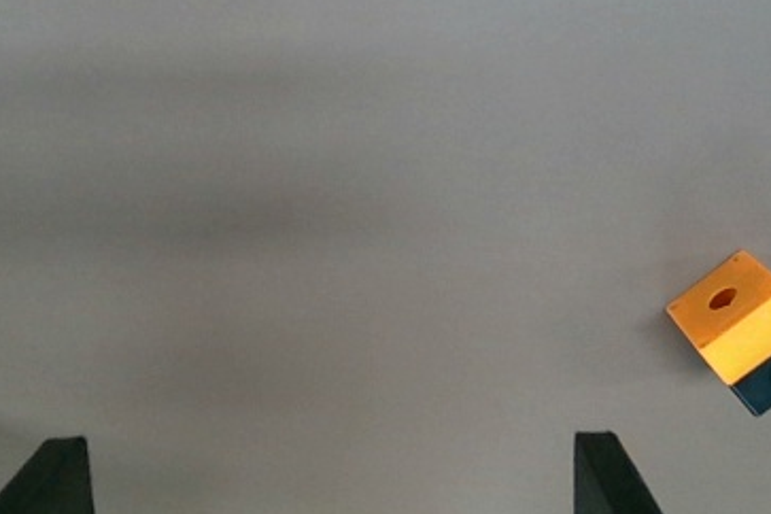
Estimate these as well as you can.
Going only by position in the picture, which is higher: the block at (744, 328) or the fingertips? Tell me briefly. In the picture, the block at (744, 328) appears higher than the fingertips.
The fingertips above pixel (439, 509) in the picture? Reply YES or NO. YES.
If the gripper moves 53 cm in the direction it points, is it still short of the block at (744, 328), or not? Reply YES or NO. NO
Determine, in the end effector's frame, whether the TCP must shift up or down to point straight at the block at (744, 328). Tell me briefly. Move the gripper down.
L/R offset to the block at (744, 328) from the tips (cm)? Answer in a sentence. The sideways correction needed to align the end effector with the block at (744, 328) is 24.8 cm right.
